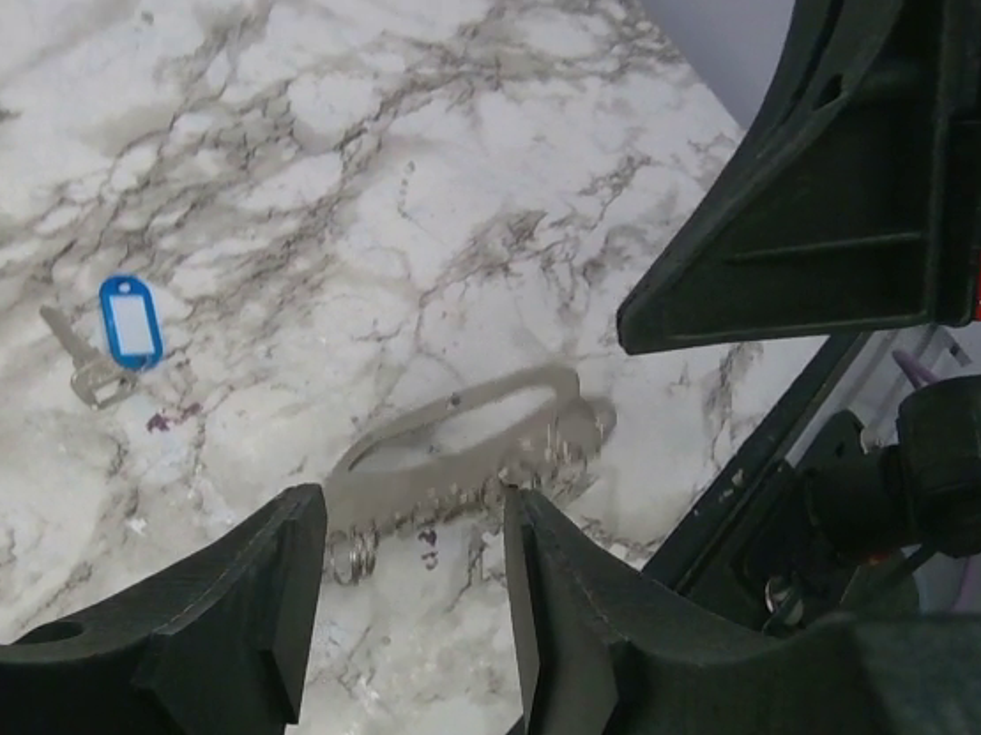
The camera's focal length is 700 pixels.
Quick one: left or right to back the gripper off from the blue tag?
right
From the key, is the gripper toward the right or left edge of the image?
right
